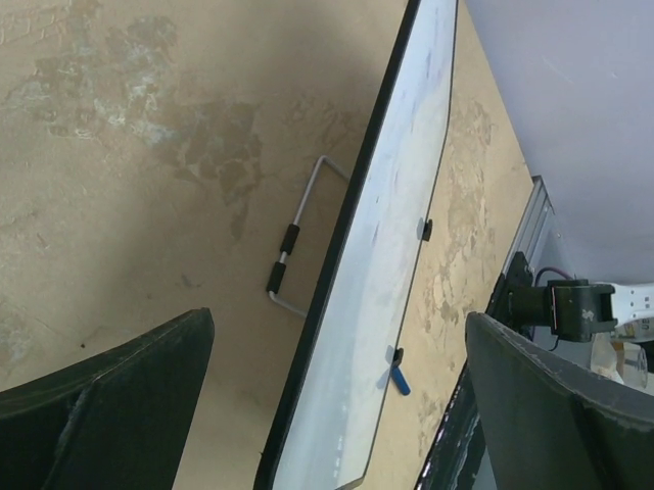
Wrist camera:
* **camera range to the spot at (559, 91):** 710 millimetres
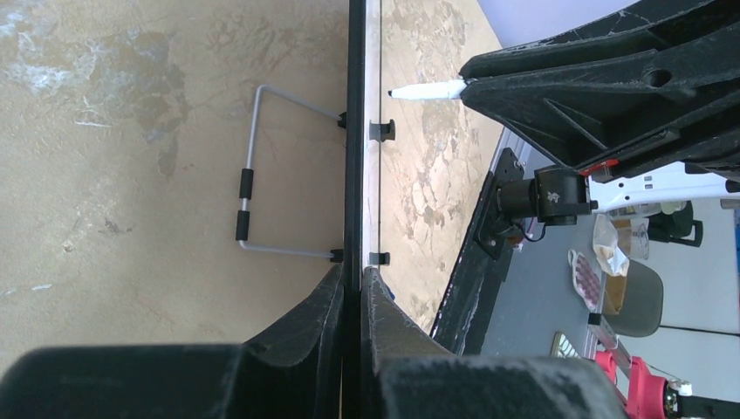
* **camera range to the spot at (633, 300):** 1403 millimetres
